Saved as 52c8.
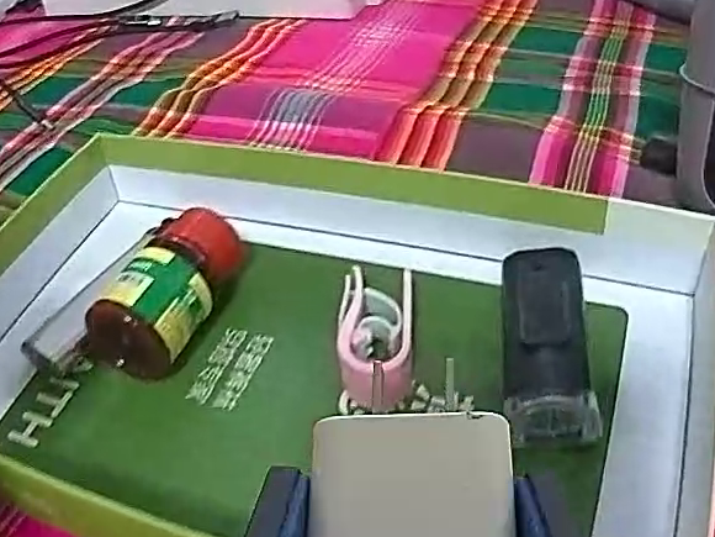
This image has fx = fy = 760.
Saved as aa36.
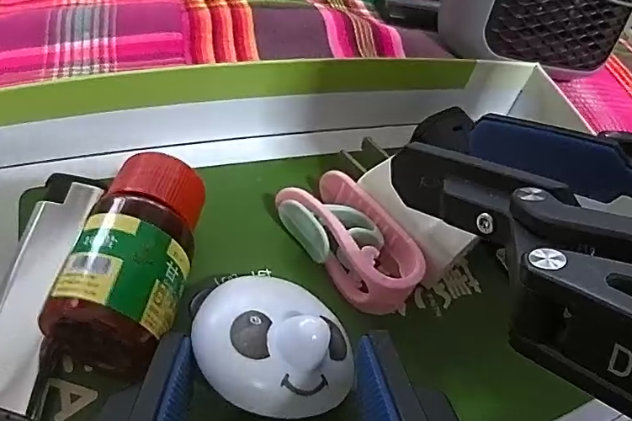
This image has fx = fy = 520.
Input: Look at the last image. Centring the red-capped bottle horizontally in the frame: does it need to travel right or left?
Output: right
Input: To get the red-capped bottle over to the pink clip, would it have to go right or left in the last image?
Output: right
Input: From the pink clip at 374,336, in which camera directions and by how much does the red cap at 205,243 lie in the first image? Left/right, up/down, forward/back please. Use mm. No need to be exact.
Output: 56 to the left; 29 up; 15 forward
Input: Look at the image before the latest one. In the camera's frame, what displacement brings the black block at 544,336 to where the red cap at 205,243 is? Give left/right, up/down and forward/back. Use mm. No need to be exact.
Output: 105 to the left; 29 up; 31 forward
